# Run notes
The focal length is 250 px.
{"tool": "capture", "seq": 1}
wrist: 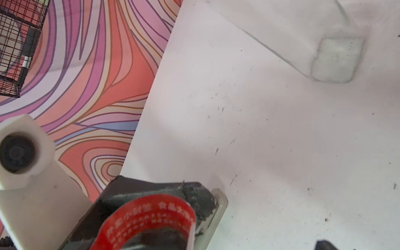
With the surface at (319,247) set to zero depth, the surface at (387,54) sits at 14.1 cm.
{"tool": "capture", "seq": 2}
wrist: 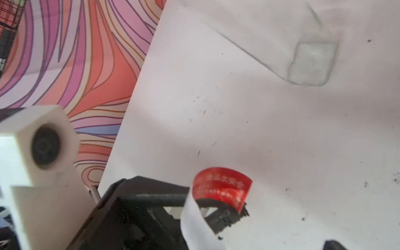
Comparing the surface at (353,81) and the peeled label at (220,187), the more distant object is the surface at (353,81).
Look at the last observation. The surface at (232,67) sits 38.5 cm from the camera.
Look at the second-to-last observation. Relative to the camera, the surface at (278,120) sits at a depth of 31.7 cm.
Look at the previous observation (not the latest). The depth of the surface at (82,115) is 63.3 cm.
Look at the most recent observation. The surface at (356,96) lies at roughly 23.8 cm from the camera.
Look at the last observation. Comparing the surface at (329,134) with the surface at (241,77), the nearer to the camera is the surface at (329,134).
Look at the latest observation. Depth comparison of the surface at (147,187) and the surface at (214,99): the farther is the surface at (214,99).
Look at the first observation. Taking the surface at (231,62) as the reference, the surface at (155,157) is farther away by 13.2 cm.
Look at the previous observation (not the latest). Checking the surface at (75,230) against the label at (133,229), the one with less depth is the label at (133,229).
